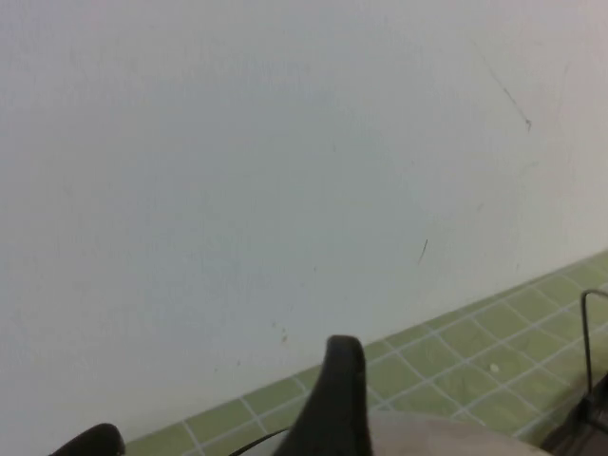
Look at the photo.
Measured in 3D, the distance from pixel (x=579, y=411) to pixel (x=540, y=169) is 23.5 centimetres.
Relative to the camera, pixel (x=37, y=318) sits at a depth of 35.6 centimetres.
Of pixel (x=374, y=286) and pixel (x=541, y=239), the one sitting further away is pixel (x=541, y=239).
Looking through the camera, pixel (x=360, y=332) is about 53.3 centimetres away.
